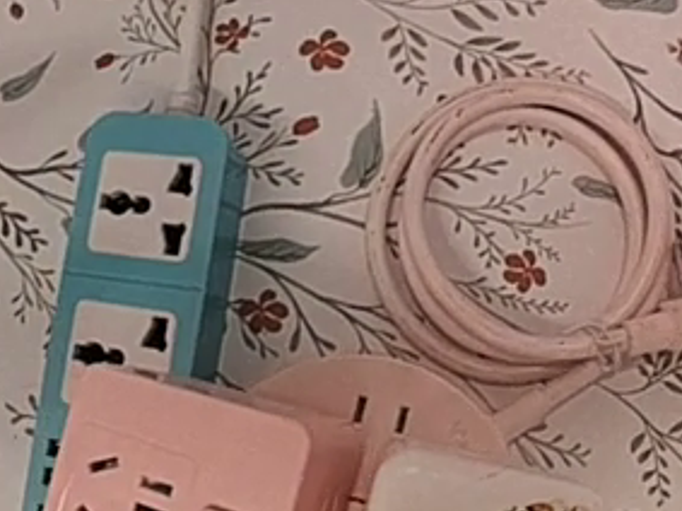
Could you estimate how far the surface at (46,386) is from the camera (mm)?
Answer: 246
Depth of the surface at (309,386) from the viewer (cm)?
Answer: 24.2
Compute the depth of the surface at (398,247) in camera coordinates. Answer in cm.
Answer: 27.3
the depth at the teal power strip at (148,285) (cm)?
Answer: 25.0
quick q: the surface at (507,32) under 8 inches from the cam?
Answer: no
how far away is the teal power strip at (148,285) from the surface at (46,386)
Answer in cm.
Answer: 4.6
